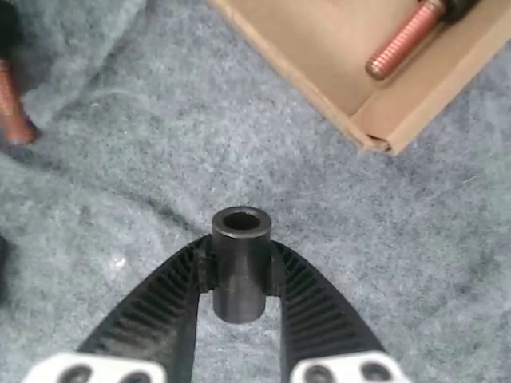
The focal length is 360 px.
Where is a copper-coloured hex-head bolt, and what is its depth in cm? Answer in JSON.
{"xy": [416, 28], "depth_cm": 12.7}
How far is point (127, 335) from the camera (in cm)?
8.2
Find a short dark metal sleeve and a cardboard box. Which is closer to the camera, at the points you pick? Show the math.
Short dark metal sleeve: pixel (231, 242), depth ≈ 11.0 cm
Cardboard box: pixel (318, 43), depth ≈ 13.8 cm
Compare the depths: 11.0 < 13.8
Closer to the camera: short dark metal sleeve
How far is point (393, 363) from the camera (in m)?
0.08
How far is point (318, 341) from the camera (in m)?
0.08
